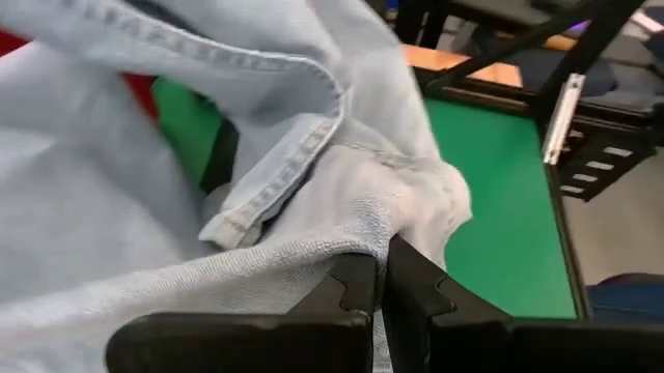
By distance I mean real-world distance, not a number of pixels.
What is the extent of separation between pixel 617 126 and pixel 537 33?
259 mm

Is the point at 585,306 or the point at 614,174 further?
the point at 614,174

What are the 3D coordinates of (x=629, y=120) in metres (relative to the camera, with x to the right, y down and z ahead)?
(0.556, -0.131, 0.627)

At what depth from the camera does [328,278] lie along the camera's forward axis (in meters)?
0.072

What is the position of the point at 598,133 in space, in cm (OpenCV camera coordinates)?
(50.1, -10.8, 63.3)

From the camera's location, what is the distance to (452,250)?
472mm

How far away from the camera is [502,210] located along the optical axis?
52.0 cm

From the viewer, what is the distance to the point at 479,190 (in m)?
0.539

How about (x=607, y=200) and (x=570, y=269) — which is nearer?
(x=570, y=269)

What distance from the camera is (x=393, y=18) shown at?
0.945 meters

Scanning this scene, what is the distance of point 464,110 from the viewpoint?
64.9 cm

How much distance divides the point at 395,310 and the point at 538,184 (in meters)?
0.584

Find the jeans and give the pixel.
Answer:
(399, 211)

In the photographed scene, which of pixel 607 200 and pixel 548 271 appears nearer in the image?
pixel 548 271

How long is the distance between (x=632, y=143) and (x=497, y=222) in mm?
374

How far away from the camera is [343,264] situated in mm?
78

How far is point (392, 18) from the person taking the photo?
94.5 cm
